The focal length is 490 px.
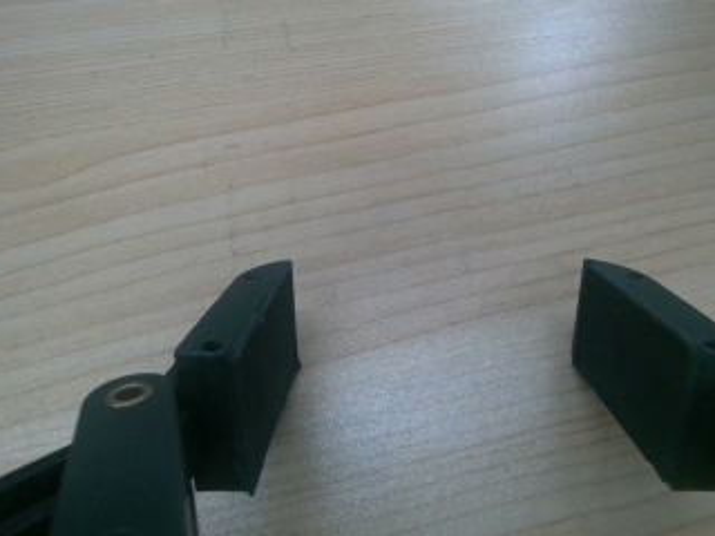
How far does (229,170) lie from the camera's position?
0.14 m

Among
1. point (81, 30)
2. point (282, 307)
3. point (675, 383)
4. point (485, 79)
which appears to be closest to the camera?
point (675, 383)

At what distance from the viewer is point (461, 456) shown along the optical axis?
0.333 feet

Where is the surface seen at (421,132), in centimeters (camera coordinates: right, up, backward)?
(1.9, 4.0, -14.4)

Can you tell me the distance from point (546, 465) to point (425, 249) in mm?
58

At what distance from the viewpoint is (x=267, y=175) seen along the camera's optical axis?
0.458 feet

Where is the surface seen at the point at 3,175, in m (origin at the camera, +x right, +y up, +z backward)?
(-0.101, 0.027, -0.144)

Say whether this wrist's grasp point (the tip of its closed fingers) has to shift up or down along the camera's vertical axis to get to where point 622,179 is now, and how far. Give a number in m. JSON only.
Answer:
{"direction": "up", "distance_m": 0.033}

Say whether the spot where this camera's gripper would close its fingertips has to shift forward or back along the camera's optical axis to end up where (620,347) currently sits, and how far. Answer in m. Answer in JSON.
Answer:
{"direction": "back", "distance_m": 0.033}

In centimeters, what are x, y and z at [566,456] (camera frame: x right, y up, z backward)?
(4.4, -4.0, -10.0)

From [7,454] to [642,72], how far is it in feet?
0.67

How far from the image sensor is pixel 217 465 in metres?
0.07

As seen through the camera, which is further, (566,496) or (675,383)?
(566,496)

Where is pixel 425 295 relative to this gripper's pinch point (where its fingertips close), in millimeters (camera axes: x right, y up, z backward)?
(1, 1, -7)

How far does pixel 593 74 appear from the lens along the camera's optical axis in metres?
0.15

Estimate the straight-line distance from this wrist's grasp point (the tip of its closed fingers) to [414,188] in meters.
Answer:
0.04

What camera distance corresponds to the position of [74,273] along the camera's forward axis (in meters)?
0.13

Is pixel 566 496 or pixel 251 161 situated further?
pixel 251 161

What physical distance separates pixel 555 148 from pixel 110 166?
0.13m

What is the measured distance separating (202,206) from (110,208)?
25 mm

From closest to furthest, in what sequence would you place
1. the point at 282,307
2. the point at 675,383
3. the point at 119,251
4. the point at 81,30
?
the point at 675,383 < the point at 282,307 < the point at 119,251 < the point at 81,30

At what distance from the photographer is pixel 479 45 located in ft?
0.53

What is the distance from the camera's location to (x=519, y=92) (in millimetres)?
150

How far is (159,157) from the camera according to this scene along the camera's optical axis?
145 millimetres

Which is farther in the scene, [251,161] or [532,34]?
[532,34]

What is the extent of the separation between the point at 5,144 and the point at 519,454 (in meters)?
0.17
